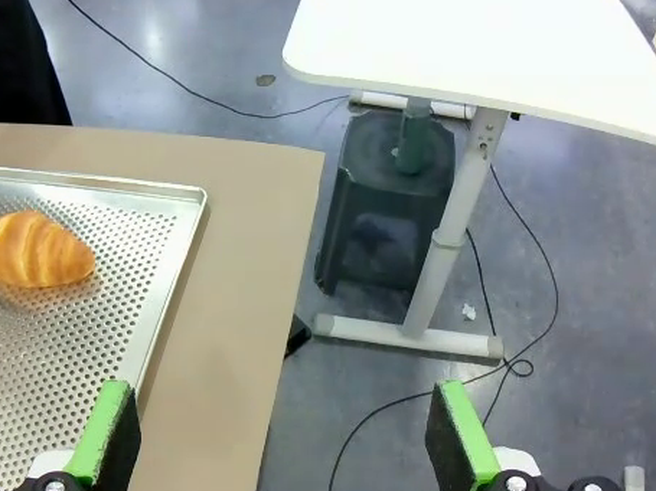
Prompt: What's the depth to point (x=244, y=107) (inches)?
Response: 76.8 inches

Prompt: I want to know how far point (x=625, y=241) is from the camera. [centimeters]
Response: 162.6 centimeters

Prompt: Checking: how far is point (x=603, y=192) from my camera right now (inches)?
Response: 69.0 inches

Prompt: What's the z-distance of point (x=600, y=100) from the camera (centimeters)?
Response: 61.9 centimeters

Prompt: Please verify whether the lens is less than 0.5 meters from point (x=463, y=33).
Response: No

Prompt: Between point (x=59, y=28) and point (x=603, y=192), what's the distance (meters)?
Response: 2.678 meters

